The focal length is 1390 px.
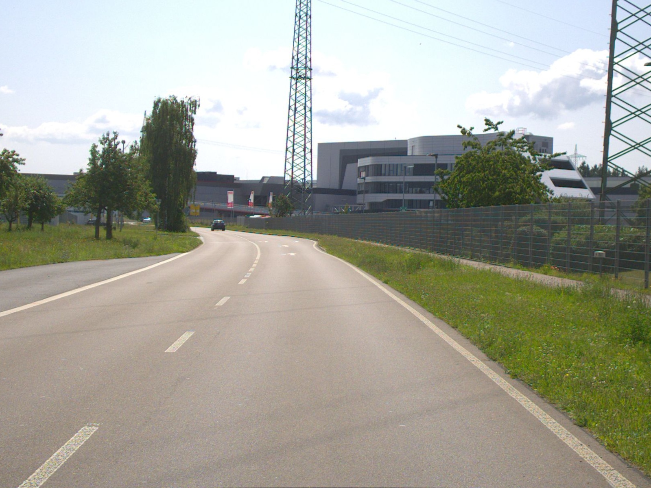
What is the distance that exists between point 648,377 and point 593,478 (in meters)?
5.60

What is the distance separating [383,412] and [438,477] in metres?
2.67

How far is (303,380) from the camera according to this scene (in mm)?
13160

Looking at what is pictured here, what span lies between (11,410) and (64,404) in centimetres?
50

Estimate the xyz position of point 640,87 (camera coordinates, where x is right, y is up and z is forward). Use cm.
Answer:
(1477, 730, 6552)

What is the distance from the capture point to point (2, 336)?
58.6ft

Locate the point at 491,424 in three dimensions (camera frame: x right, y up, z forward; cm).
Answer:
(125, -135, 1051)

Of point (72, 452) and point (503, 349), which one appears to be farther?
point (503, 349)

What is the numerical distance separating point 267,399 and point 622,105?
53.6 metres

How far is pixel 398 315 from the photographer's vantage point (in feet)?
73.4

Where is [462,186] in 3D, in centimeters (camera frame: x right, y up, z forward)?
(645, 271, 6589)

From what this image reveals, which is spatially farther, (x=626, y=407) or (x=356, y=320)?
(x=356, y=320)

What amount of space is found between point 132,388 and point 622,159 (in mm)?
52890

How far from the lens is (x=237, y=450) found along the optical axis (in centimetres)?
924

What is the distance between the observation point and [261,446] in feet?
31.4

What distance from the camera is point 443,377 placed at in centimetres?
1368

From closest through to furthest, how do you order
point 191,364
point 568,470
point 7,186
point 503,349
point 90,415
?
1. point 568,470
2. point 90,415
3. point 191,364
4. point 503,349
5. point 7,186

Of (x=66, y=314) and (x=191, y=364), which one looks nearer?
(x=191, y=364)

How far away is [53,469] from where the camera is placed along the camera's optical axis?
8.51 m

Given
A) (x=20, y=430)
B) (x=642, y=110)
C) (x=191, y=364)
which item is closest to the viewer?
(x=20, y=430)

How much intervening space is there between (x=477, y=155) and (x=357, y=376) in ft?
160

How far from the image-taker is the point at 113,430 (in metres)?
10.1

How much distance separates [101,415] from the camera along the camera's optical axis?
10893 millimetres
